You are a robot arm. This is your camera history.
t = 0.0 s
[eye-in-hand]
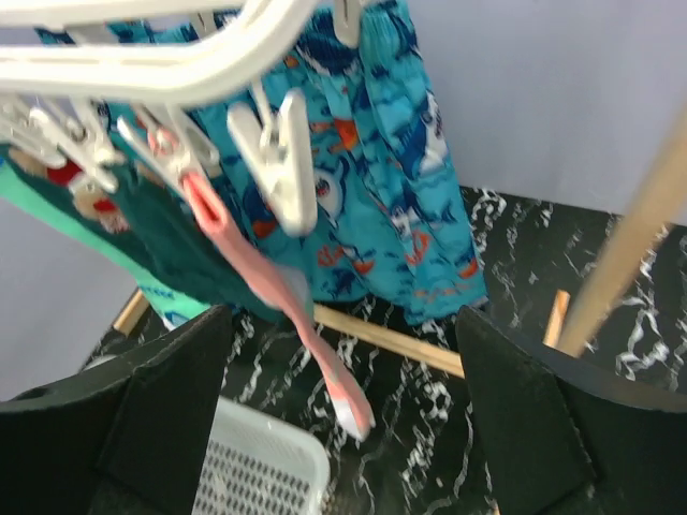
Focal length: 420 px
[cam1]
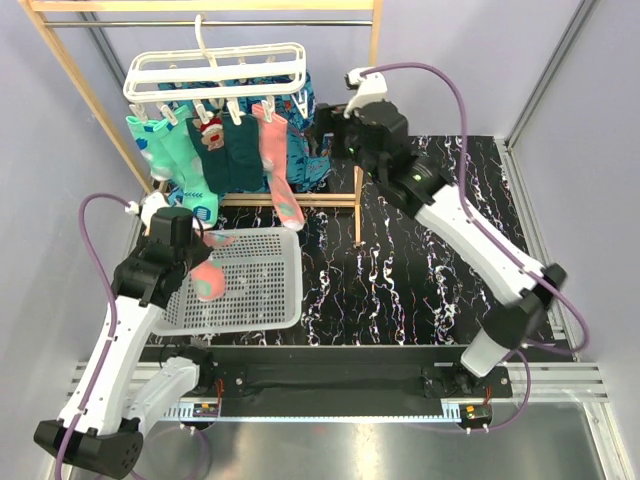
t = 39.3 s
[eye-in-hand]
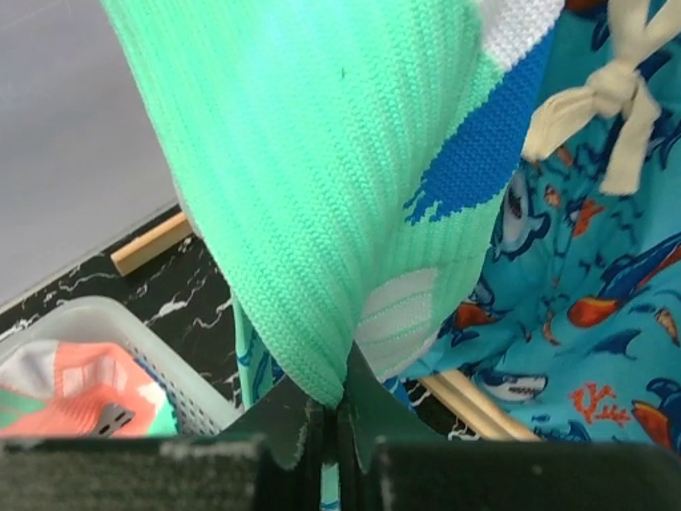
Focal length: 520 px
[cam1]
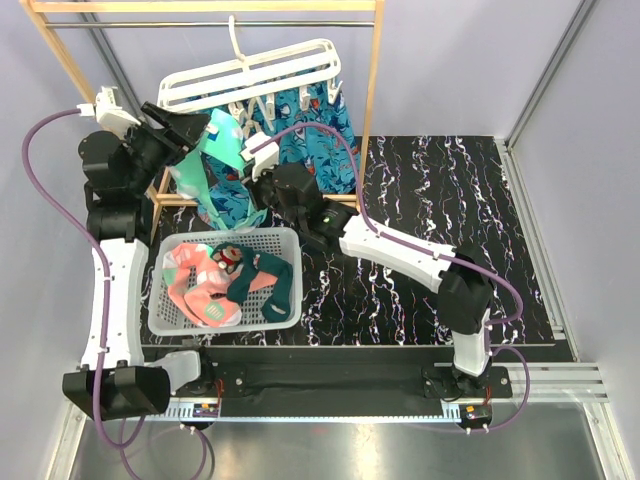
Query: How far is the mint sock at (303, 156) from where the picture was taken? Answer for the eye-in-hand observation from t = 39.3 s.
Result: 81 mm.
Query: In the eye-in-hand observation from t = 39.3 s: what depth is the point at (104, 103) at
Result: 514 mm.
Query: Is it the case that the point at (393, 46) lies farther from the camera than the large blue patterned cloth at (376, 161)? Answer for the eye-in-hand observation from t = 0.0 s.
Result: No.
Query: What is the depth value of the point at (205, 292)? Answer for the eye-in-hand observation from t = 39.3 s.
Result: 524 mm.
